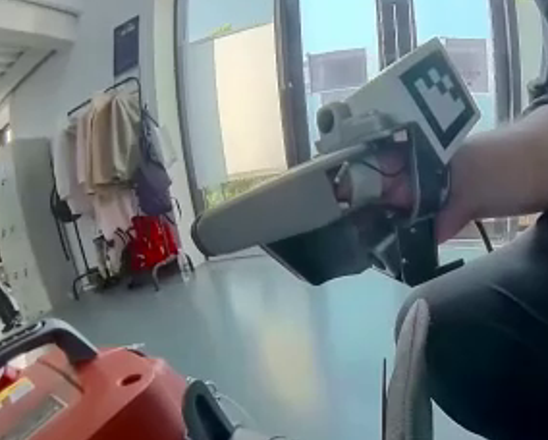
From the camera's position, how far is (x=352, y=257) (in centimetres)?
21.4

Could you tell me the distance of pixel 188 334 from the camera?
1.262 m

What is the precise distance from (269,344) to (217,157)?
74.22 inches

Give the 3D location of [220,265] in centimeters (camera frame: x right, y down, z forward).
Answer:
(-42.1, 34.2, 240.5)

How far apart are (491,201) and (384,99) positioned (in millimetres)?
121

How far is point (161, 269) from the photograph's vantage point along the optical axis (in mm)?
2378

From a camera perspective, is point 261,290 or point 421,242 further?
point 261,290

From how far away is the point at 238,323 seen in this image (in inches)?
50.02

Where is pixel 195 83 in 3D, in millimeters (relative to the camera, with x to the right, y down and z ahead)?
(-677, -1120, 2582)

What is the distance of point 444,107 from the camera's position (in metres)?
0.174

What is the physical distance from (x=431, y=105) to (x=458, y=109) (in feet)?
0.078

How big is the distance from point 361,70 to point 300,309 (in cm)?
173.8

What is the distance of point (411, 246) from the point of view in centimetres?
19.2

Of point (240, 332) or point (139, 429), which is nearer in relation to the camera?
point (139, 429)

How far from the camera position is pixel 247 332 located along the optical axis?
1.164 m

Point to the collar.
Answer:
(410, 381)

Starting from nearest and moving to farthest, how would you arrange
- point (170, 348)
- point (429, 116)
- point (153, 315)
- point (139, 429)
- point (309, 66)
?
point (139, 429) → point (429, 116) → point (170, 348) → point (153, 315) → point (309, 66)

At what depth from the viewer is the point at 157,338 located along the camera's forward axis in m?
1.297
